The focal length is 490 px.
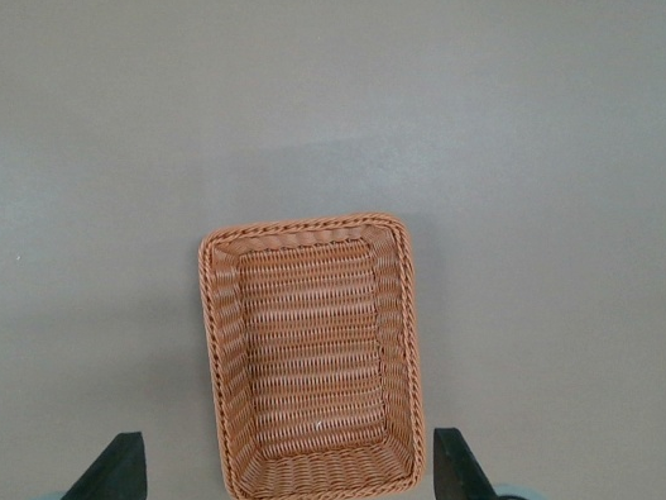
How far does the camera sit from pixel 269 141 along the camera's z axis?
0.609 meters

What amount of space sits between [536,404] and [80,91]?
704mm

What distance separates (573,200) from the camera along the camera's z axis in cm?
62.7

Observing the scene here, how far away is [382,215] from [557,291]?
26.4 cm

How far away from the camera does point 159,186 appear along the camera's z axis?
607 millimetres

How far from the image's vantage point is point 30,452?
2.026 feet

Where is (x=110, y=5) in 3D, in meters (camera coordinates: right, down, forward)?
(-0.271, -0.298, 0.592)

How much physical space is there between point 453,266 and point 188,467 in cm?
43.1

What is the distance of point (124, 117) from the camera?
601mm

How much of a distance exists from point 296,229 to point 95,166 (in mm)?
269

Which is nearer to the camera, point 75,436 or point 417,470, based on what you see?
point 417,470

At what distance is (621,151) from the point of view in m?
0.625

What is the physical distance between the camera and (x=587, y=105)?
620 mm

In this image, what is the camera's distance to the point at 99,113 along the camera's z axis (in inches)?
23.59

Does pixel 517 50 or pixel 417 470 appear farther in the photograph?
pixel 517 50

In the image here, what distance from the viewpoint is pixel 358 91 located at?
609mm

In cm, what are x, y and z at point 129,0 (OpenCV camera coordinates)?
(-24.8, -30.4, 59.2)

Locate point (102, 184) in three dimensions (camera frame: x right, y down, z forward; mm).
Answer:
(-287, -82, 605)

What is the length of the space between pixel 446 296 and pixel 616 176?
26.4 centimetres

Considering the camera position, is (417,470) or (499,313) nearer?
(417,470)

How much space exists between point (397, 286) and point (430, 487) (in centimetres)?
28.4
